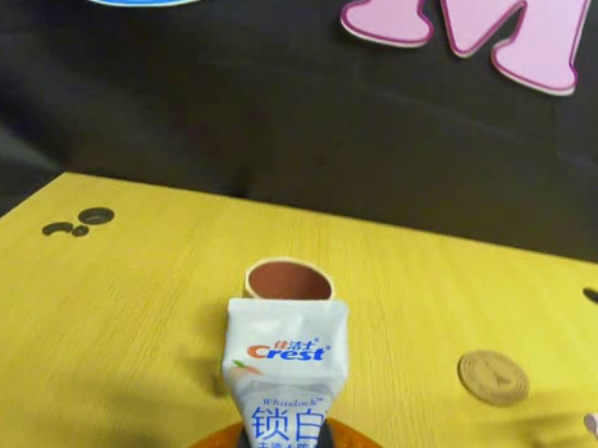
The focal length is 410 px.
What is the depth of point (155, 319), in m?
0.39
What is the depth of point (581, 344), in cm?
43.5
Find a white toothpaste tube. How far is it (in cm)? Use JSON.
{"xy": [284, 379], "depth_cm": 13.0}
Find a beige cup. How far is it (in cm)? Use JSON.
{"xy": [288, 280], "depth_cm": 35.8}
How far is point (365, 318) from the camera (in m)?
0.44
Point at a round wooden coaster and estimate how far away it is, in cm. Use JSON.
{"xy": [492, 376], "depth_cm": 37.5}
